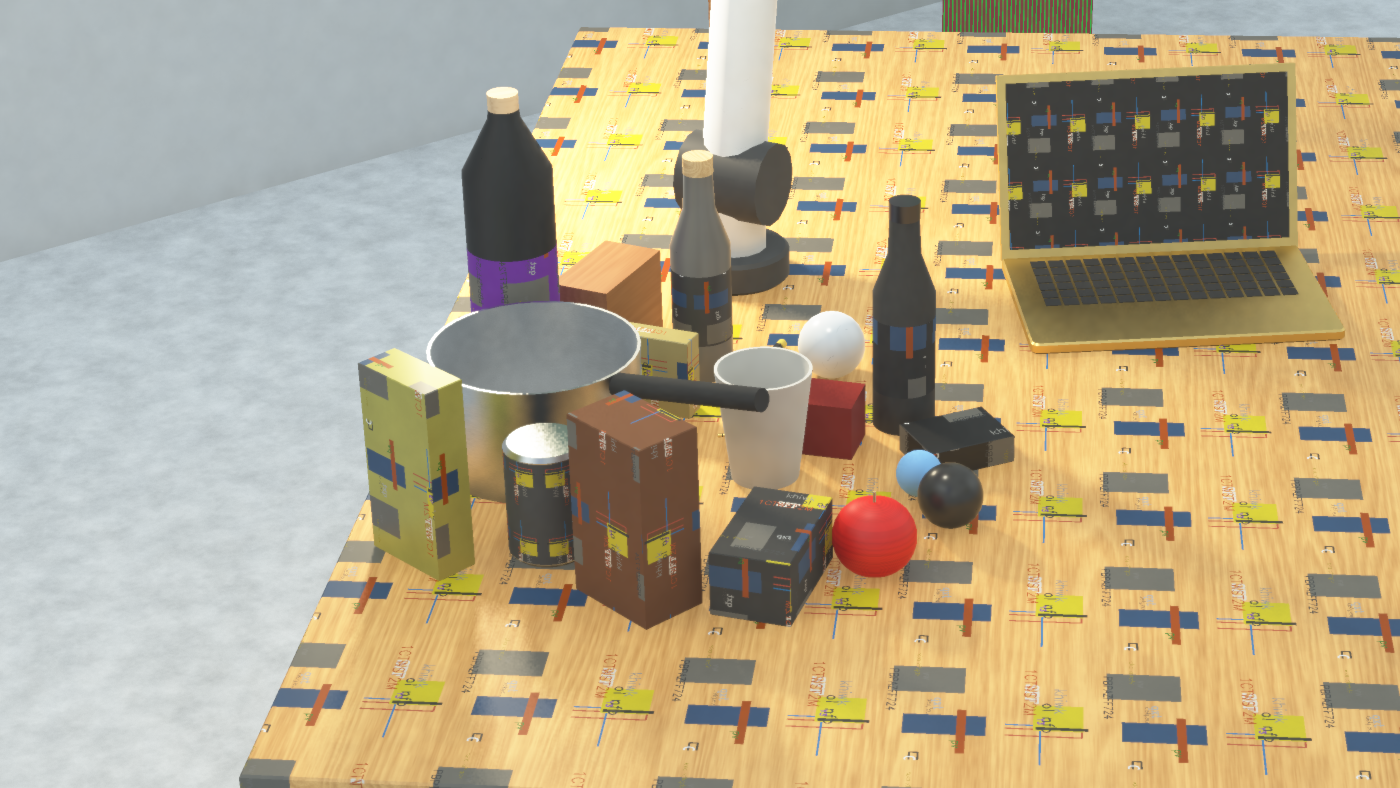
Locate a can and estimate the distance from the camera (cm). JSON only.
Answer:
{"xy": [538, 495], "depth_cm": 248.3}

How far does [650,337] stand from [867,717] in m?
0.58

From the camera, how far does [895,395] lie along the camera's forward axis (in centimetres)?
270.6

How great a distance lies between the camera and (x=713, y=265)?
2782mm

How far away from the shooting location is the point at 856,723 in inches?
89.96

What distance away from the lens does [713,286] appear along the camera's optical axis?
2792 millimetres

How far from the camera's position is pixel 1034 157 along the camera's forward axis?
3041 millimetres

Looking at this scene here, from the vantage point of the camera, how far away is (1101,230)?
10.020 ft

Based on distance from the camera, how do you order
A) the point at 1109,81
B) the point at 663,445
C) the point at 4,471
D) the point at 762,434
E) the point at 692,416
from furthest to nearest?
1. the point at 4,471
2. the point at 1109,81
3. the point at 692,416
4. the point at 762,434
5. the point at 663,445

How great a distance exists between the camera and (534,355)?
2768mm

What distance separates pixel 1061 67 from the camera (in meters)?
3.60

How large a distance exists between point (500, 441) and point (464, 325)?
171 mm

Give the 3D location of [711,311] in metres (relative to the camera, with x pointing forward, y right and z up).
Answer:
(2.803, 0.011, 0.081)

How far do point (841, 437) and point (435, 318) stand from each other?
2455 millimetres

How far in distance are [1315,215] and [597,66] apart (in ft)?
3.20

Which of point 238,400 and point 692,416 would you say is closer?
point 692,416

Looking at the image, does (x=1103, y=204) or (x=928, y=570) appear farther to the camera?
(x=1103, y=204)

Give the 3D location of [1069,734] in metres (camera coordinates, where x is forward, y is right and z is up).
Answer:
(2.263, 0.293, -0.270)

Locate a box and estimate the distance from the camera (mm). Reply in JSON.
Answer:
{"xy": [417, 463], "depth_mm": 2464}
